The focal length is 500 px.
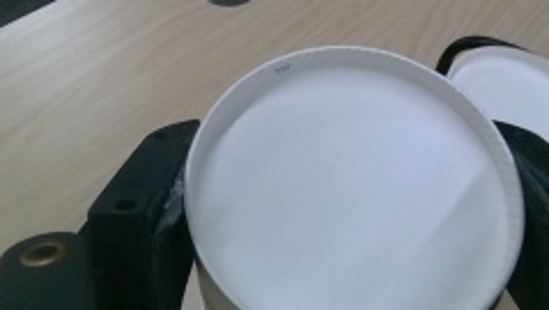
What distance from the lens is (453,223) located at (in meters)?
0.080

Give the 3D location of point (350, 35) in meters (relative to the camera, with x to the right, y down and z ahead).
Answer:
(0.063, -0.099, 0.403)

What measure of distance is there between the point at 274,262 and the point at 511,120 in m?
0.132

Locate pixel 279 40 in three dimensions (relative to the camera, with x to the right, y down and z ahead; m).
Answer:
(0.004, -0.093, 0.396)

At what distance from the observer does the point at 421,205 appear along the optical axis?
0.082 meters

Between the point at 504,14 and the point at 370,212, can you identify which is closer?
the point at 370,212

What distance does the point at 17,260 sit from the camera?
0.220 feet

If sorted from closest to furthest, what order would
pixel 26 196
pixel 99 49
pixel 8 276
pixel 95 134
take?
pixel 8 276 → pixel 26 196 → pixel 95 134 → pixel 99 49

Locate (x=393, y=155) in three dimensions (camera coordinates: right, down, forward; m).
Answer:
(0.021, 0.000, 0.086)

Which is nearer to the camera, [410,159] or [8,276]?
[8,276]

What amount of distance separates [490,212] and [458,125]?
0.016 meters

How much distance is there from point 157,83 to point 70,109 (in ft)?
0.202

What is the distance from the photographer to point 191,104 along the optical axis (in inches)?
13.82

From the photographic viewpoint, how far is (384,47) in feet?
1.303

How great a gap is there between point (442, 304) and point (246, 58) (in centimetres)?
32.4

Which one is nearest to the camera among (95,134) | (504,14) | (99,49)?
(95,134)

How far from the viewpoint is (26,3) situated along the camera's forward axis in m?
1.407

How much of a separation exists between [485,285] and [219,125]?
4.9 centimetres

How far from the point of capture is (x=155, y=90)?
14.06 inches

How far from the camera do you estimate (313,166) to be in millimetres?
85

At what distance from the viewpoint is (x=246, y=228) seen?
0.080 m

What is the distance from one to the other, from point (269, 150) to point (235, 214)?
13 millimetres

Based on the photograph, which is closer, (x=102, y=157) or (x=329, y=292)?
(x=329, y=292)
